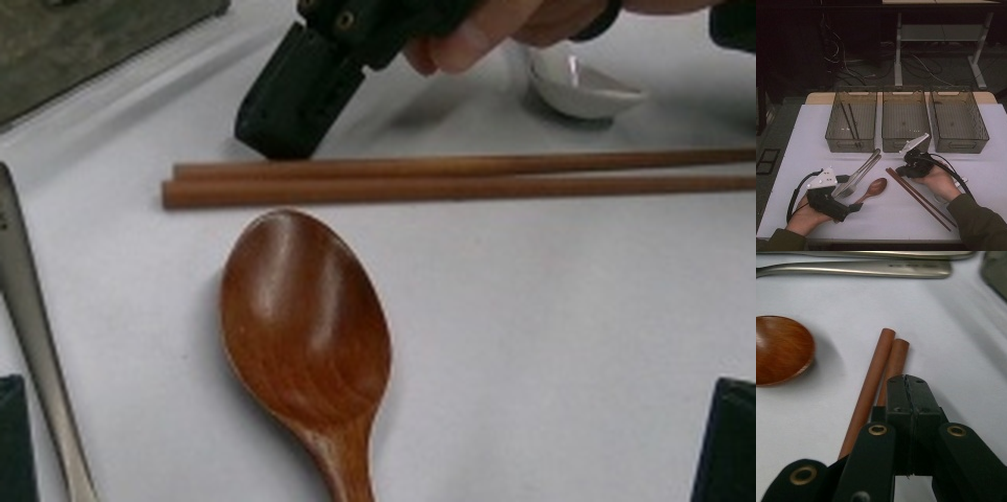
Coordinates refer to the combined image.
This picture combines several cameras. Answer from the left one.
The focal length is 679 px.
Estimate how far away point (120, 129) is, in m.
0.232
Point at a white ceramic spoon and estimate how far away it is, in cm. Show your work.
Position in the image: (578, 85)
Edge pixels: (525, 51), (618, 114)
Span in pixels = sqrt((618 - 525)^2 + (114 - 51)^2) = 112 px
Actual span ≈ 4.8 cm
Depth = focal length * actual span / span in pixels = 679 * 4.8 / 112 = 29.1 cm
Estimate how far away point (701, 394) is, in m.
0.185
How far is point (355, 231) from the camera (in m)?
0.212
